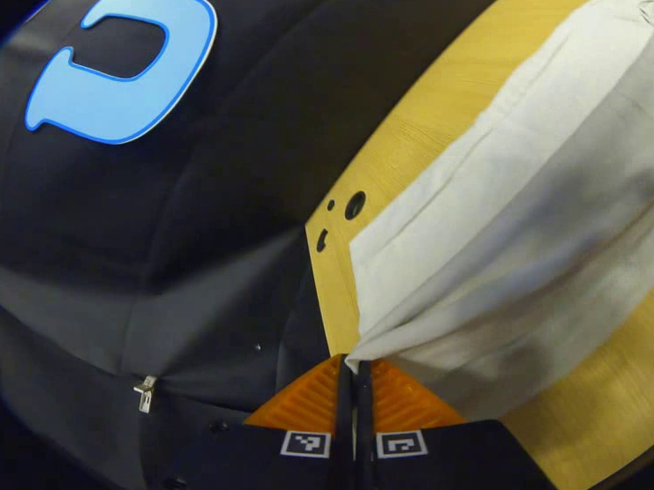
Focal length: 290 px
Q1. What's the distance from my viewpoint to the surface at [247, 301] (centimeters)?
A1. about 64.9 cm

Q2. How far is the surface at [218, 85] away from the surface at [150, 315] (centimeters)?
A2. about 55.6 cm

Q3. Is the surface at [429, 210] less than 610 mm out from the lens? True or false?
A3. true

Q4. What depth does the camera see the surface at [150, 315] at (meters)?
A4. about 0.542 m

